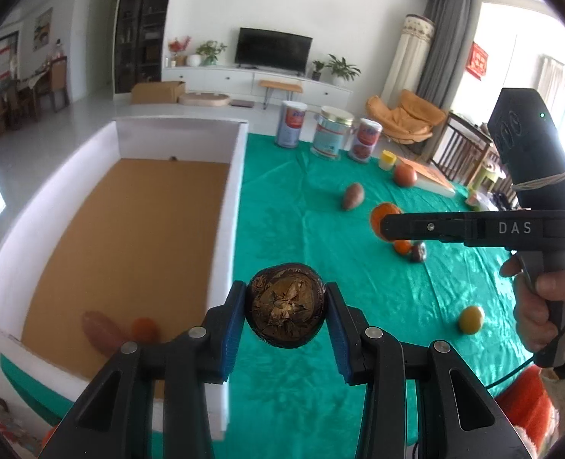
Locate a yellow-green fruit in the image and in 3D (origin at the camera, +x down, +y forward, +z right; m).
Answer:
(471,319), at (0.144, 0.263, 0.301)

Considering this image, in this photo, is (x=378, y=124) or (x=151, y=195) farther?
(x=378, y=124)

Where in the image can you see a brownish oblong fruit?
[102,331]

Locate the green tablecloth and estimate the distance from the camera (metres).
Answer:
[325,375], 0.221 metres

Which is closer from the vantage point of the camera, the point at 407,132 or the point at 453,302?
the point at 453,302

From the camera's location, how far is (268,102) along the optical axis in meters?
2.473

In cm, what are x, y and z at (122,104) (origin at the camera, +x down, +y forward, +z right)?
(-153.1, 207.4, -196.2)

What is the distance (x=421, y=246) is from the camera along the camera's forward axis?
0.366 metres

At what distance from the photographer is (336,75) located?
231.0cm

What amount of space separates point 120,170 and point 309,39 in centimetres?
274.0

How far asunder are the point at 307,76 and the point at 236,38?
3.260ft

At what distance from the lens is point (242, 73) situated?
224.8 cm

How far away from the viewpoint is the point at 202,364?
6.3 centimetres

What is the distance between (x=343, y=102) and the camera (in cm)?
251.2

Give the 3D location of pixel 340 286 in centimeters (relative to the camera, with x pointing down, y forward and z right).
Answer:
(7.9, 31.4, 8.1)

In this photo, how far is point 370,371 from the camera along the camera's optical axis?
6.2cm

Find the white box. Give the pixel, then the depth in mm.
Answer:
[226,242], 206 mm

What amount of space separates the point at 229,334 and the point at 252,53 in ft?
9.798

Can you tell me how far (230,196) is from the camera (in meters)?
0.251

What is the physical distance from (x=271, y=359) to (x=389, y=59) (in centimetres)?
329.5

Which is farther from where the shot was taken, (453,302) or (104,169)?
(104,169)
